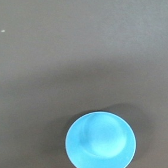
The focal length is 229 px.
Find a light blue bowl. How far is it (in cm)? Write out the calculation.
Location: (99, 144)
Edge pixels: (65, 144), (135, 144)
Apparent span = 135 − 65 = 70 px
Real span ≈ 12.1 cm
Distance = focal length × real span ÷ apparent span = 229 × 12.1 ÷ 70 = 39.6 cm
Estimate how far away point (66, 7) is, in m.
0.366
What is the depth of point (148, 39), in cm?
38.1
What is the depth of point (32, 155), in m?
0.443
